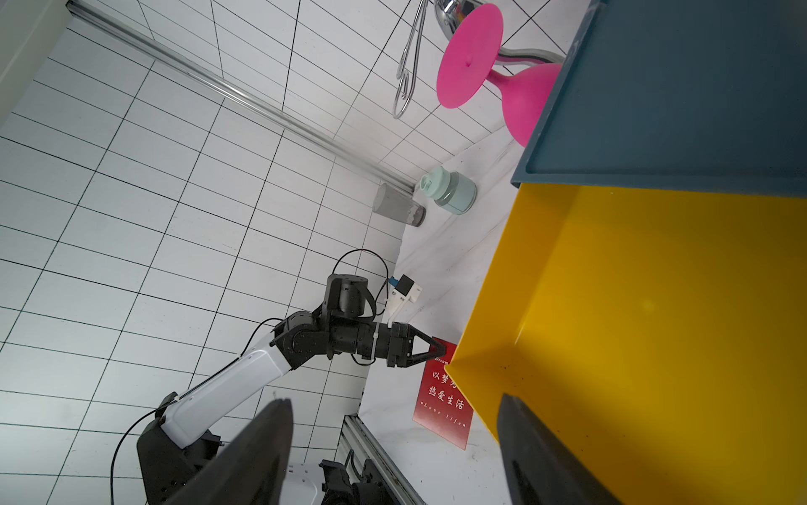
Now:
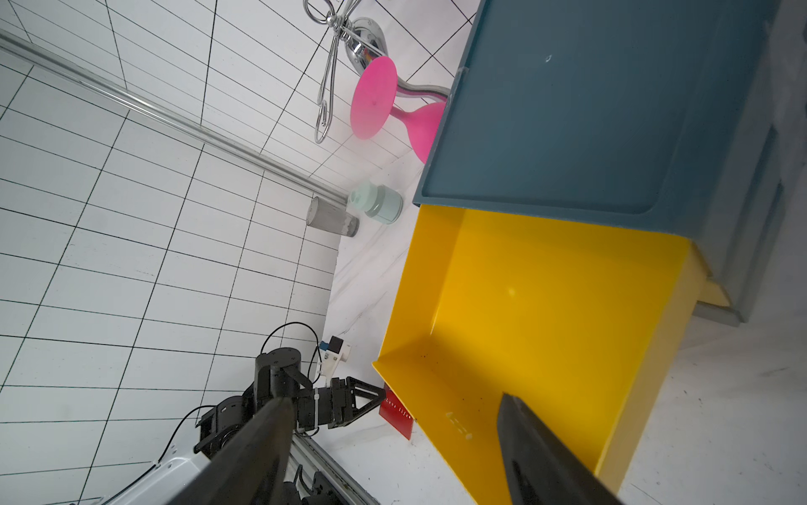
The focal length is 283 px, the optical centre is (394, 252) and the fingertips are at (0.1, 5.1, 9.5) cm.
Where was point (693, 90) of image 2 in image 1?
out of view
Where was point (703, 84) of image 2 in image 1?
out of view
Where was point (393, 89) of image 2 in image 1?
[495, 44]
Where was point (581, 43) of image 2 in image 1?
out of view
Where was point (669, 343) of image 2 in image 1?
out of view
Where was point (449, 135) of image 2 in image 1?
[569, 92]
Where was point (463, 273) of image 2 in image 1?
[564, 274]
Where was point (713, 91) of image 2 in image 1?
out of view
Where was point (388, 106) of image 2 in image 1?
[486, 68]
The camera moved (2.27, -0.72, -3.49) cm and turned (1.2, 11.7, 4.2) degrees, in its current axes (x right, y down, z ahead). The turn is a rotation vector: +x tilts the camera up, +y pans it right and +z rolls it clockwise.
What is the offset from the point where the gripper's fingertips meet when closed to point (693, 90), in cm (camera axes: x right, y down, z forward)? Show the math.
Same point in image 1: out of view, so can't triangulate
Estimated depth ≈ 12.0 cm
Right of the camera ≈ 12.8 cm
Down from the camera ≈ -6.4 cm
From the fingertips = (right, down, depth) - fingertips = (12.8, -6.4, 12.0) - (0.1, 5.1, 9.5) = (12.7, -11.5, 2.5) cm
Would the fingertips close on that exact spot? no
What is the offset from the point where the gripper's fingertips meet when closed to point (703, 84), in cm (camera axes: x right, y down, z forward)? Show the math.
Same point in image 1: out of view, so can't triangulate
Estimated depth ≈ 11.7 cm
Right of the camera ≈ 12.9 cm
Down from the camera ≈ -6.5 cm
From the fingertips = (right, down, depth) - fingertips = (12.9, -6.5, 11.7) - (0.1, 5.1, 9.5) = (12.8, -11.6, 2.2) cm
Would the fingertips close on that exact spot? no
